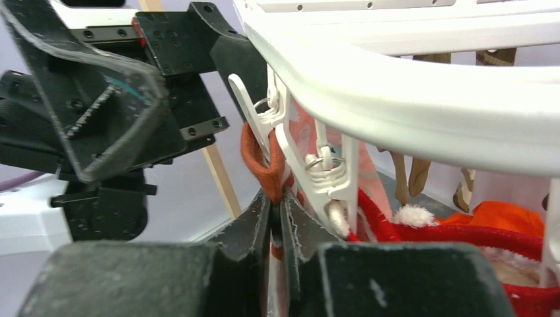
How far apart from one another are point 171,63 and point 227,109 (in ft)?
1.70

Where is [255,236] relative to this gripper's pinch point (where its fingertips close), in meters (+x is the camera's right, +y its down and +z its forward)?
(-0.005, 0.006, -0.066)

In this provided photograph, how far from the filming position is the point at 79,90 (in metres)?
0.14

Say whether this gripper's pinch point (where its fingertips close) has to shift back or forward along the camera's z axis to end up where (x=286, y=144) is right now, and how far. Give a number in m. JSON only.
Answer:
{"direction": "back", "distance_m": 0.023}

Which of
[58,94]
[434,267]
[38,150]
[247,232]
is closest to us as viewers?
[434,267]

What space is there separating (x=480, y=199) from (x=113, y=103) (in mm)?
668

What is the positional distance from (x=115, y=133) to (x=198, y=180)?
0.62 m

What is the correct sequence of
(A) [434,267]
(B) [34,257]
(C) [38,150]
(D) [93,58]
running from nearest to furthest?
(A) [434,267] → (D) [93,58] → (C) [38,150] → (B) [34,257]

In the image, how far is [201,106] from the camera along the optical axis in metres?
0.21

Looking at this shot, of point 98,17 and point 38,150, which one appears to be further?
point 38,150

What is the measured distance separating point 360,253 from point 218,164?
1.633 feet

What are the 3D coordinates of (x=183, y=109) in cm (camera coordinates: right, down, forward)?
(-6.8, -3.6, 20.4)

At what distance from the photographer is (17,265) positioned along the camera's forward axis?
0.58 meters

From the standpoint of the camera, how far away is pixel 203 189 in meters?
0.75

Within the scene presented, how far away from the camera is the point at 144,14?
0.641ft

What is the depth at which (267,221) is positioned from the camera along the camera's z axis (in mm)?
100

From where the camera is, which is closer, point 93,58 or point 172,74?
point 93,58

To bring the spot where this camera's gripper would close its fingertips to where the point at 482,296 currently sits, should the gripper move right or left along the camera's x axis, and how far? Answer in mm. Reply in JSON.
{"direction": "right", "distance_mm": 23}

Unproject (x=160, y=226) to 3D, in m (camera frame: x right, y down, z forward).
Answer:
(-0.301, 0.169, 0.722)

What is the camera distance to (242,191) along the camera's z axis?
32.74 inches

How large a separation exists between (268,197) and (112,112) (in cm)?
7.7

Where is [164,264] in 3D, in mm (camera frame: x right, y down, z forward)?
(-13, 12, 32)

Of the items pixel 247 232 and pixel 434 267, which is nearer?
pixel 434 267

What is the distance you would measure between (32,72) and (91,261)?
0.16m

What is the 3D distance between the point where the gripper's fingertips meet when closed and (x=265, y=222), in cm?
5.4

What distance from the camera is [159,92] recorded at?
3.83 inches

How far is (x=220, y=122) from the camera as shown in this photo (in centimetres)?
21.3
